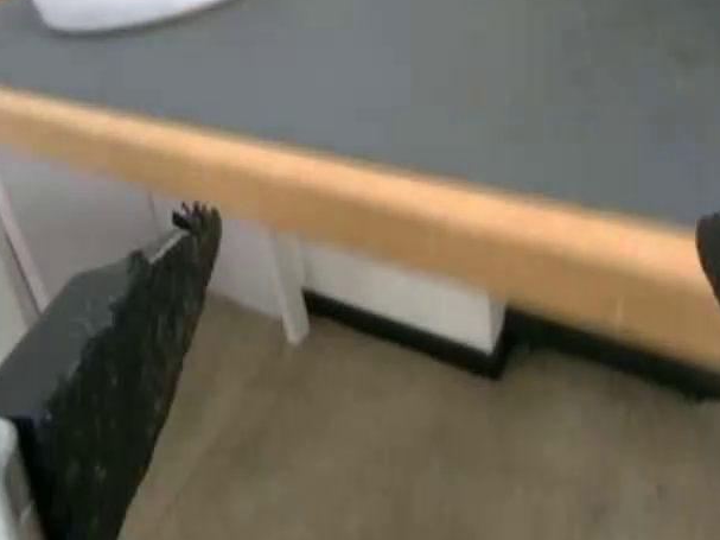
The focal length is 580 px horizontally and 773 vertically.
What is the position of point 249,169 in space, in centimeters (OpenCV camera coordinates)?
(-5.0, -3.5, 27.3)

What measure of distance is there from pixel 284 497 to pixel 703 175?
1.007 meters

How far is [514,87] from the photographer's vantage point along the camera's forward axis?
0.271 metres

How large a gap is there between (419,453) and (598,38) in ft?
2.951

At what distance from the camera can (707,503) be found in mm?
938

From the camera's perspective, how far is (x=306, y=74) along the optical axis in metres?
0.326

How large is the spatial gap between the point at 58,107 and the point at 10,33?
0.542 ft

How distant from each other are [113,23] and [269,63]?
0.146 m

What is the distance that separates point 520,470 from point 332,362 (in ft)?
1.526

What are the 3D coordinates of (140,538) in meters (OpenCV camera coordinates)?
(-0.396, 0.365, 1.113)

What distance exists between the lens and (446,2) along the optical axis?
37.0 centimetres

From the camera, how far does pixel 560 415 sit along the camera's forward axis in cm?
111.1

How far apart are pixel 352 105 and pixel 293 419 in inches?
39.26

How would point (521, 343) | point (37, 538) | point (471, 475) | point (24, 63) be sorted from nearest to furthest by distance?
point (37, 538) → point (24, 63) → point (471, 475) → point (521, 343)

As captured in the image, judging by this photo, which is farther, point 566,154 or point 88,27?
point 88,27

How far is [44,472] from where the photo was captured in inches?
2.96

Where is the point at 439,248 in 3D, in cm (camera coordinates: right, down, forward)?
(3.1, -0.6, 22.3)

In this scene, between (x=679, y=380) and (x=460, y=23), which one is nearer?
(x=460, y=23)

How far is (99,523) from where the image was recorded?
84 millimetres

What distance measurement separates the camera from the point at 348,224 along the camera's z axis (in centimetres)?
24.6

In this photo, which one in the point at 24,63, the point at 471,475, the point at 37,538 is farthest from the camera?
the point at 471,475

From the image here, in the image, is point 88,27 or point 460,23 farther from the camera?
point 88,27

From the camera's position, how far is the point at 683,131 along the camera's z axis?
221mm
